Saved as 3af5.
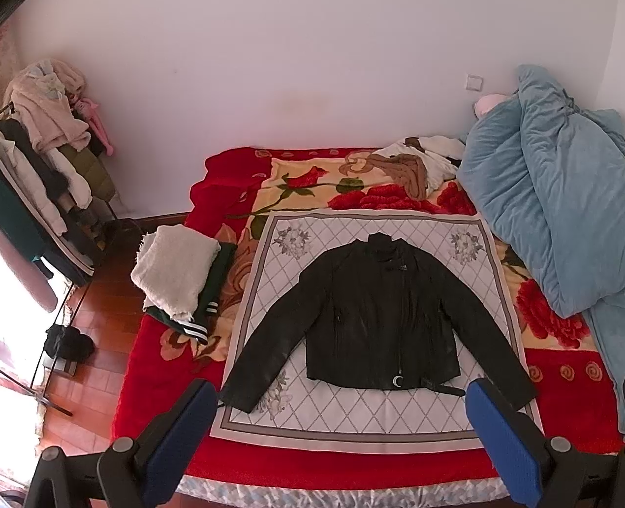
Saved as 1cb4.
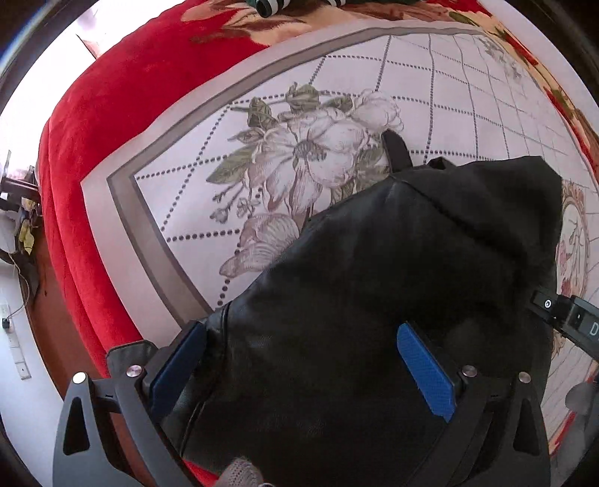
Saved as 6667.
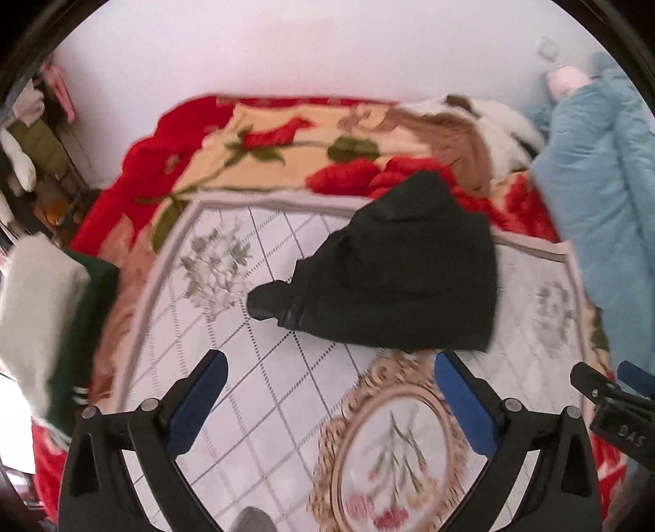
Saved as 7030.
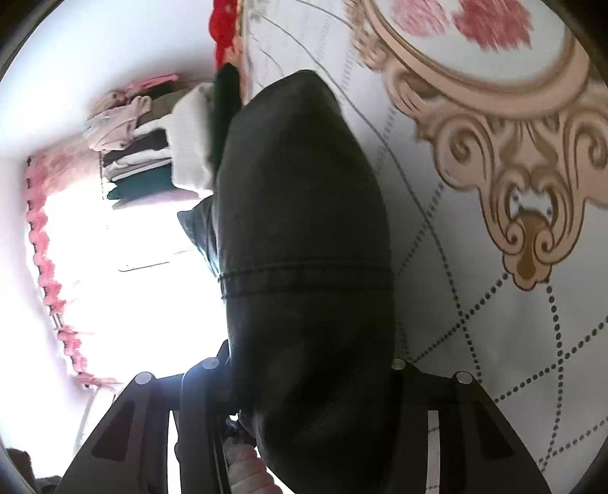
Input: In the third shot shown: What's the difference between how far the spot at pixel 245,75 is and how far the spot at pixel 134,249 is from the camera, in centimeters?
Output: 34.4 centimetres.
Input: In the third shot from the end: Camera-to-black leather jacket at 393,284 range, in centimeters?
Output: 11.4 centimetres.
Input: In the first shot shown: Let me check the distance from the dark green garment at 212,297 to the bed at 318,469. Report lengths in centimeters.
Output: 65.5 centimetres.
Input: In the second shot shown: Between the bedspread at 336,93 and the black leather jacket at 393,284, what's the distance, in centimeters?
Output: 15.1 centimetres.
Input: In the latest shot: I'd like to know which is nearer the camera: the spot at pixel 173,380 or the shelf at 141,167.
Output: The spot at pixel 173,380.
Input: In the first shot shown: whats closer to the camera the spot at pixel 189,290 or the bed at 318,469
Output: The bed at 318,469.
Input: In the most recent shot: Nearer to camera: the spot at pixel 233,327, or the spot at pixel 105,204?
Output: The spot at pixel 233,327.
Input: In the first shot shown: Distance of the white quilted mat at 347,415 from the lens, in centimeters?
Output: 73.4 centimetres.
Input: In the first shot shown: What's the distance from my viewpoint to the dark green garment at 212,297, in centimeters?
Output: 100.5 centimetres.
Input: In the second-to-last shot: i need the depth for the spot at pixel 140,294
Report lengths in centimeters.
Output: 30.6 centimetres.
